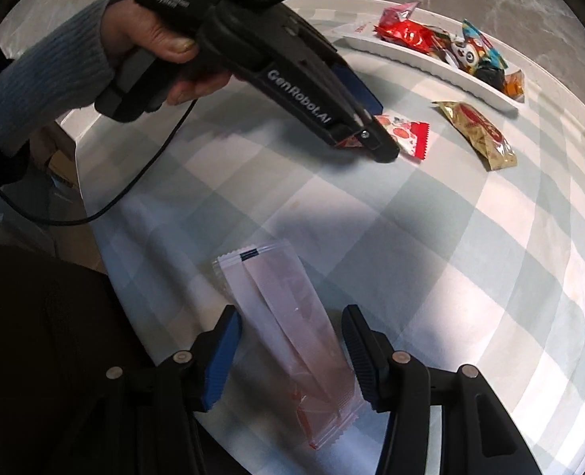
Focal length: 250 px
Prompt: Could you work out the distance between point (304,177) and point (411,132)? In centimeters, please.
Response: 9.0

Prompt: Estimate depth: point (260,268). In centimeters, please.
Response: 13.2

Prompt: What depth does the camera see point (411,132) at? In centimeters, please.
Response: 15.6

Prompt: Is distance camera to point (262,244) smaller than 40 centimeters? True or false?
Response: true

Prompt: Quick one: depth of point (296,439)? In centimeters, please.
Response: 9.8

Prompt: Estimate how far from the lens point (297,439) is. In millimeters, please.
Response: 98

